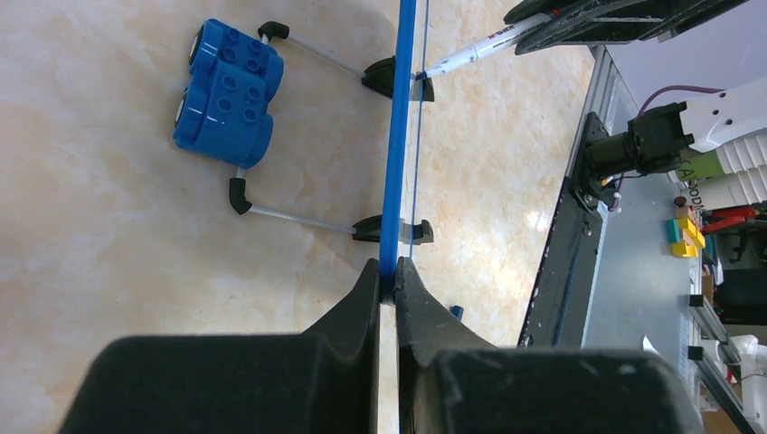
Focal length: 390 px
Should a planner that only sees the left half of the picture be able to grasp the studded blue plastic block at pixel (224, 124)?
yes

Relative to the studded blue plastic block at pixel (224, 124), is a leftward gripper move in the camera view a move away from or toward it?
toward

